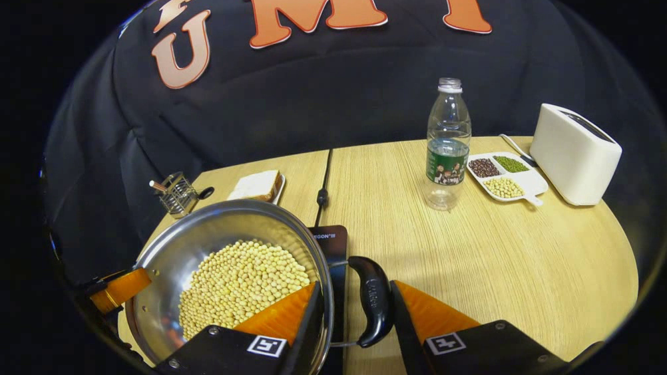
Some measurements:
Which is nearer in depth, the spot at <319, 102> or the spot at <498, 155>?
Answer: spot at <498, 155>
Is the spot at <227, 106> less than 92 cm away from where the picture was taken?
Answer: yes
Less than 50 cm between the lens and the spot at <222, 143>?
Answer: no
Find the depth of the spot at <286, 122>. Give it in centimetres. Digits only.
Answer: 59.1
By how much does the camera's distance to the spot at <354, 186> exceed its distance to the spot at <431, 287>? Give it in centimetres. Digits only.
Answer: 20.6
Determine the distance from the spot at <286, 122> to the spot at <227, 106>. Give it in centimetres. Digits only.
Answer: 19.9
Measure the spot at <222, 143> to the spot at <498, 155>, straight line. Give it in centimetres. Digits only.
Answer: 80.8
